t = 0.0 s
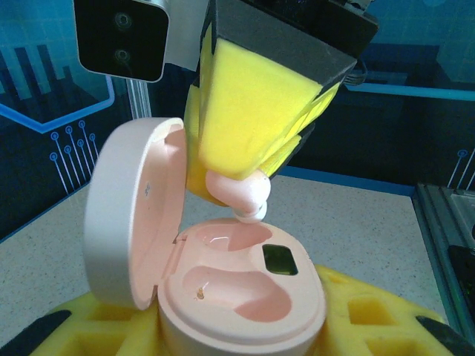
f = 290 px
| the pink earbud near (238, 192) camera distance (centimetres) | 8.5 |
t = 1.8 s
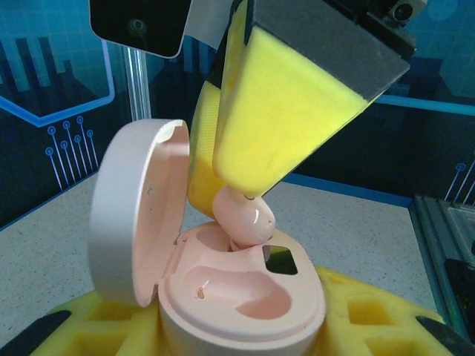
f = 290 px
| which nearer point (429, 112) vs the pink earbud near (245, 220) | pink earbud near (245, 220) |
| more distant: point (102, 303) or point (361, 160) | point (361, 160) |
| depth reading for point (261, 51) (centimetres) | 6.7 |
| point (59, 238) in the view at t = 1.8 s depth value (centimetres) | 49.3 |
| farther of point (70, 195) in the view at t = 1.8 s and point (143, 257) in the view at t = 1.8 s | point (70, 195) in the view at t = 1.8 s |
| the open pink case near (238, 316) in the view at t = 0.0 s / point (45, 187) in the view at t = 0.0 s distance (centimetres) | 67.2 |
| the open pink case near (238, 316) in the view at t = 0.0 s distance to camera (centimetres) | 5.6 |
